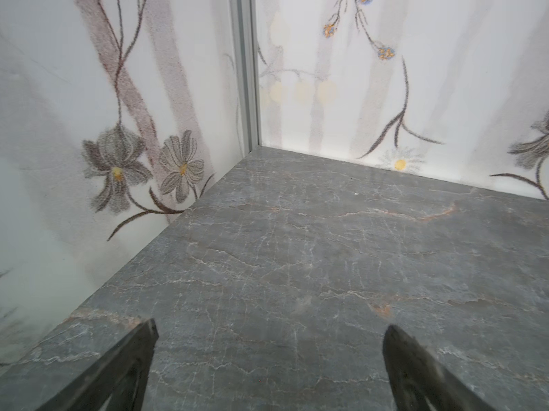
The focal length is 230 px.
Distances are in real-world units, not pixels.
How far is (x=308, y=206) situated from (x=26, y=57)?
33.3cm

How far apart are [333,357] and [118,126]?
0.33 metres

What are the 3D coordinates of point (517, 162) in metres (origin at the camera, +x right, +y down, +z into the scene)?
(0.392, -0.065, 0.381)

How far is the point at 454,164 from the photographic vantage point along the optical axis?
41.9 centimetres

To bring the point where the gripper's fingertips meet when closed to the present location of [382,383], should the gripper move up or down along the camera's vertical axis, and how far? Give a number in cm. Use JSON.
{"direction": "down", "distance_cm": 8.1}

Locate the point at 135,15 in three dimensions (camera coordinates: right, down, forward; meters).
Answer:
(-0.163, -0.207, 0.260)

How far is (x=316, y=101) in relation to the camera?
0.46 meters

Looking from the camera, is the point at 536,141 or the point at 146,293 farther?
the point at 536,141

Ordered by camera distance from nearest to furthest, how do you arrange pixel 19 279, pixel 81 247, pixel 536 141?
1. pixel 19 279
2. pixel 81 247
3. pixel 536 141

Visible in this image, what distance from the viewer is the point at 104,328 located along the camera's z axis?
217 millimetres

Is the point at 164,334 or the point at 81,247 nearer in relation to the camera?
the point at 164,334

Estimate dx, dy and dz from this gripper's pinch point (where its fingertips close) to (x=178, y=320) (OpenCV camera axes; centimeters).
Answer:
(-9.0, 5.5, 12.9)

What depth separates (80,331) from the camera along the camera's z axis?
215 millimetres

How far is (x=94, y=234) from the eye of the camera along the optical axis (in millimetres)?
275

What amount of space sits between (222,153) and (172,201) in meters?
0.15

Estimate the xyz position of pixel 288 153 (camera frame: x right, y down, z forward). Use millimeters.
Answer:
(30, -103, 484)

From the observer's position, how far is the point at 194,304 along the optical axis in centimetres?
23.5

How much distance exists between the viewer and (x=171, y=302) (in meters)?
0.24

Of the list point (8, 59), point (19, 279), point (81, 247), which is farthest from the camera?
point (81, 247)

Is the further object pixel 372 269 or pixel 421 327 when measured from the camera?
pixel 372 269

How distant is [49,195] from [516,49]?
598 millimetres

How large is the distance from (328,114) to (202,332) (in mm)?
411

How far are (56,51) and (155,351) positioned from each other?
274mm

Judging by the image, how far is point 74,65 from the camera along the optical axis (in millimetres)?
221

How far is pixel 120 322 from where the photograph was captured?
0.22 metres

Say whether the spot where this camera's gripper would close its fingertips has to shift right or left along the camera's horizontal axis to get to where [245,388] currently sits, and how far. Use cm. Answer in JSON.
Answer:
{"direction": "left", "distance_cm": 2.0}

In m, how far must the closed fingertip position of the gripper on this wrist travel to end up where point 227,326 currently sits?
0.14
